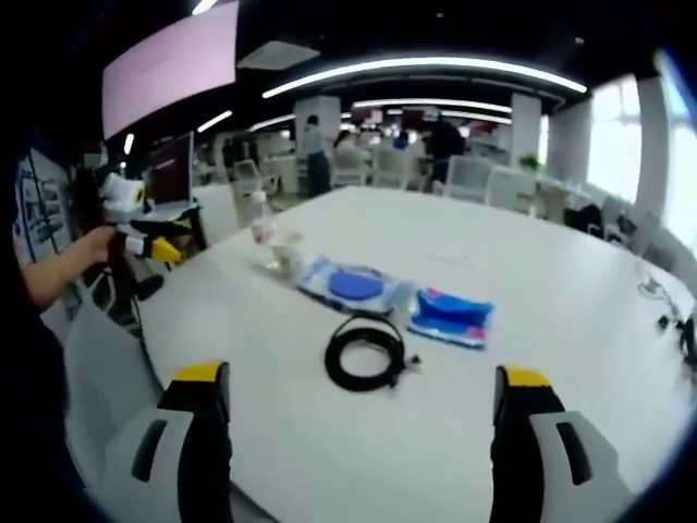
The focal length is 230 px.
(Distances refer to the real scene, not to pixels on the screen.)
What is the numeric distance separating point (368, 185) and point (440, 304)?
2.911 metres

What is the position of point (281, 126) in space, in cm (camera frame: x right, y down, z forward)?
(-193.0, -346.3, 477.6)

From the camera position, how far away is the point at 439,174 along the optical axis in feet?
7.461

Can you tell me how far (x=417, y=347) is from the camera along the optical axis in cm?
31.4

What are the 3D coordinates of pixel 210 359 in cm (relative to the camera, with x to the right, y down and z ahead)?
(-23.5, 14.8, 29.0)

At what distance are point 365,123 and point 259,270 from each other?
3.502 meters

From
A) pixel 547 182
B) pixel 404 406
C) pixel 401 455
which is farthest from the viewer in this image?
pixel 547 182

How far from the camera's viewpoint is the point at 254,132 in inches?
180.40

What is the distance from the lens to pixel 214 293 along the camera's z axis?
17.14 inches

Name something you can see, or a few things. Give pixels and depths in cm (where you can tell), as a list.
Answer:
- smaller blue-and-pink packet (451, 315): 34.0 cm
- coiled black cable (367, 353)

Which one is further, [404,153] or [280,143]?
[280,143]

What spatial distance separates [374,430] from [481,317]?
0.758 ft

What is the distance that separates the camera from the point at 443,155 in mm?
2407

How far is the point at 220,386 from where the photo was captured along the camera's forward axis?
0.241 ft

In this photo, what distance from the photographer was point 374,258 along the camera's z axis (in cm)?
54.0

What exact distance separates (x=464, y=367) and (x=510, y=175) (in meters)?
3.023

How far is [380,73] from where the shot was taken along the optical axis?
3851 millimetres

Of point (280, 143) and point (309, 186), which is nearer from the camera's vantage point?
point (309, 186)
